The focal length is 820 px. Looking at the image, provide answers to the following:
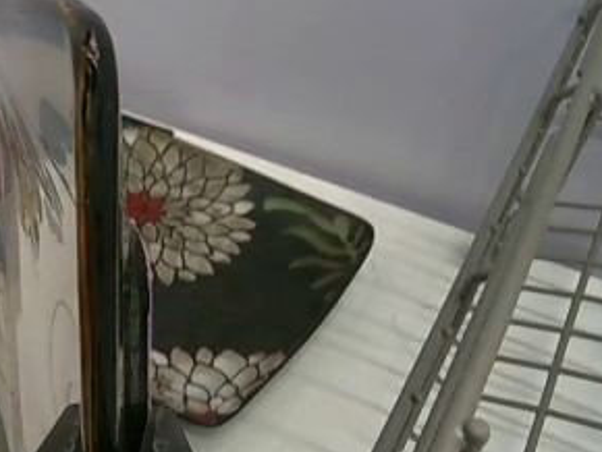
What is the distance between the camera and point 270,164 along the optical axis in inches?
23.28

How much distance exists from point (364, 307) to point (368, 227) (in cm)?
4.9

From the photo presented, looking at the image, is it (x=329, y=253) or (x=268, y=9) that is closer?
(x=329, y=253)

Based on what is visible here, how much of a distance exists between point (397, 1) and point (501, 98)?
0.084 metres

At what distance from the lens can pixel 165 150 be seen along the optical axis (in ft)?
1.813

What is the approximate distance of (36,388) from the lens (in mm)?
165

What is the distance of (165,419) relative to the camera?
131 millimetres

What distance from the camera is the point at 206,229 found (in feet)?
1.686

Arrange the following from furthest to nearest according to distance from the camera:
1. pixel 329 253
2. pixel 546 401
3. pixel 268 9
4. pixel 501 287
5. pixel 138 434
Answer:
pixel 268 9
pixel 329 253
pixel 546 401
pixel 501 287
pixel 138 434

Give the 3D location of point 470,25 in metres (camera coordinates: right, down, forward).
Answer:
(0.093, -0.111, 0.503)

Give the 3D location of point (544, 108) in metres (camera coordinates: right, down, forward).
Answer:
(0.126, -0.060, 0.469)

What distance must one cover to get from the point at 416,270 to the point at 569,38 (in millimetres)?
153

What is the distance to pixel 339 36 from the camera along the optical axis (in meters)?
0.532

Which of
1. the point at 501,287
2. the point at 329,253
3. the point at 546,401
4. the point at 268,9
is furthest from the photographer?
the point at 268,9

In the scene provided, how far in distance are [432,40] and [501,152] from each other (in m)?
0.082

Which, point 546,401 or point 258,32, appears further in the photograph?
point 258,32

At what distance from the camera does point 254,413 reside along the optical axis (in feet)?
1.383

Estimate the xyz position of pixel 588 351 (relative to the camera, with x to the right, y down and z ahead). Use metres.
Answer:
(0.157, 0.071, 0.478)

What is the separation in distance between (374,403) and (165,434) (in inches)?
13.00

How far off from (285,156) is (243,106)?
0.151 ft

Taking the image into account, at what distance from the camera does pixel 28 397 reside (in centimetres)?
17.4

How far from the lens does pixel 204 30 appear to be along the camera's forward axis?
56.2 centimetres
